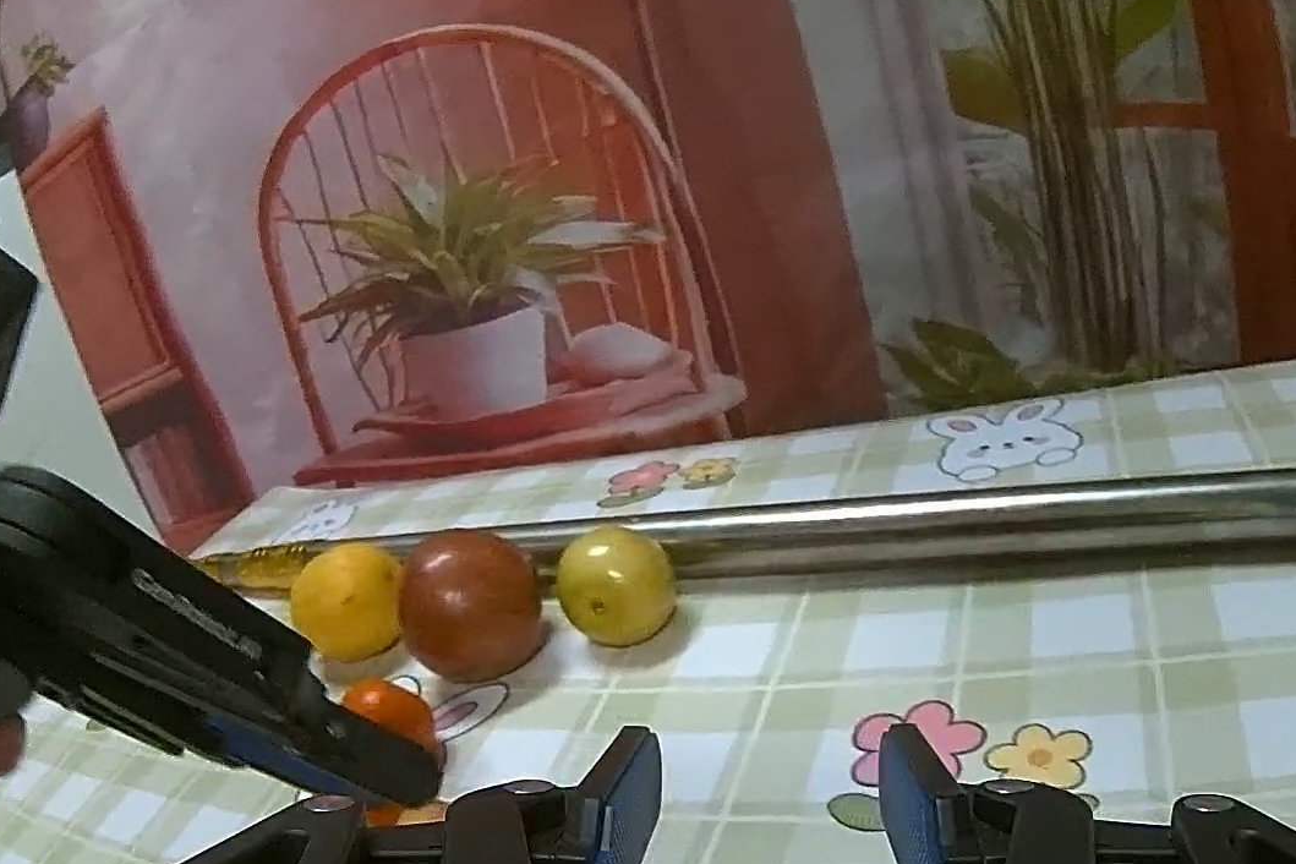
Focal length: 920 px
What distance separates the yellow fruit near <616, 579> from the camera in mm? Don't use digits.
Three hundred forty-eight millimetres

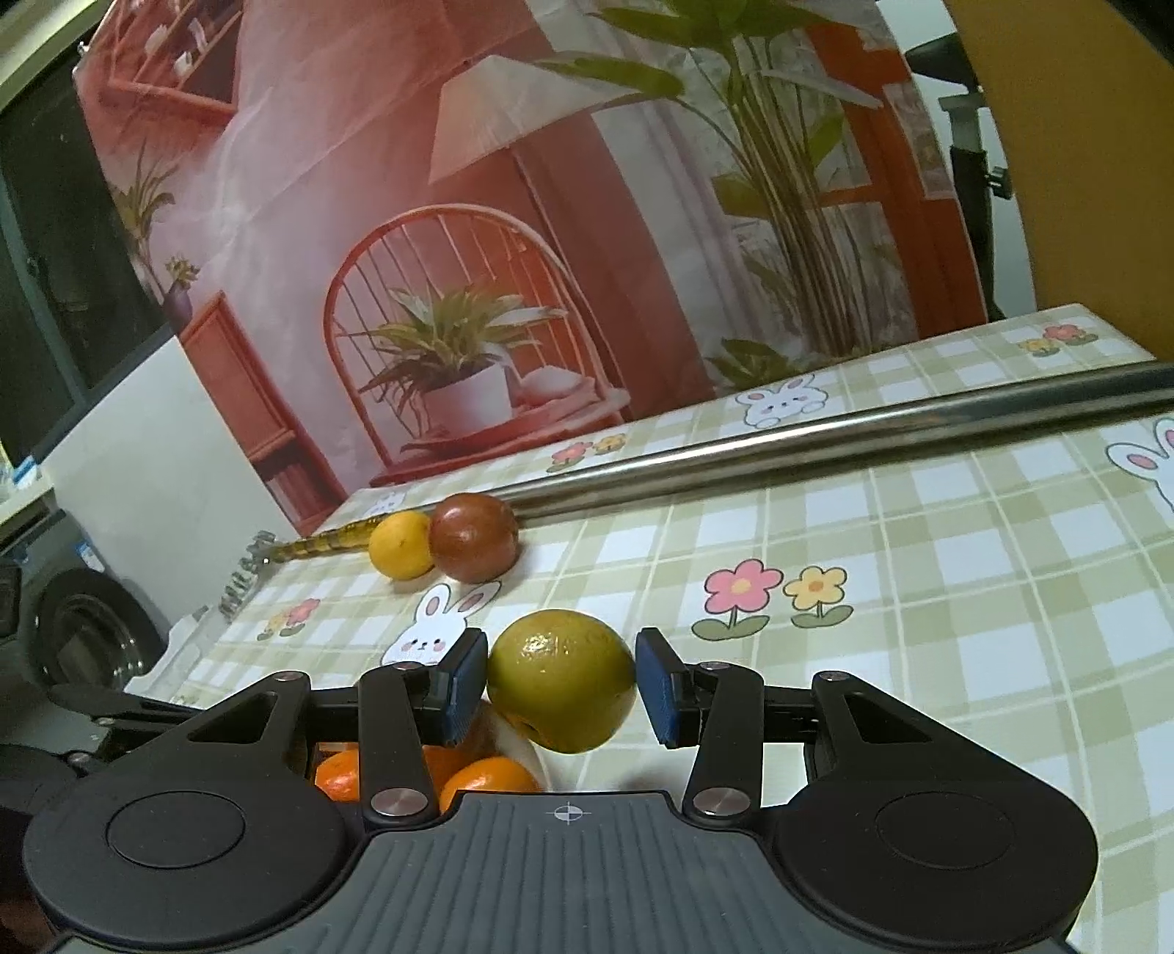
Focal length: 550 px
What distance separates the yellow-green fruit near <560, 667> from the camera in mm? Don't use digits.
One hundred forty-one millimetres

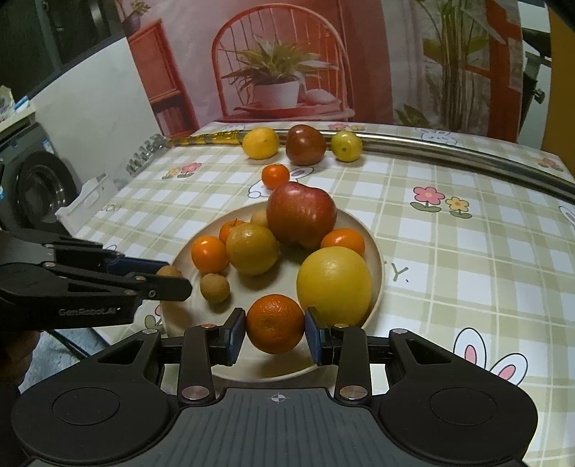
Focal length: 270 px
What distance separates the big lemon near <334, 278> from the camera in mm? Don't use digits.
One hundred seventy-two millimetres

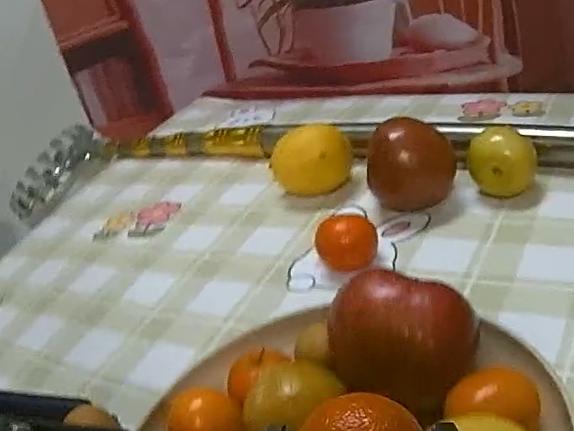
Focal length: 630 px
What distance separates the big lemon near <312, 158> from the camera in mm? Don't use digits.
Four hundred forty-four millimetres

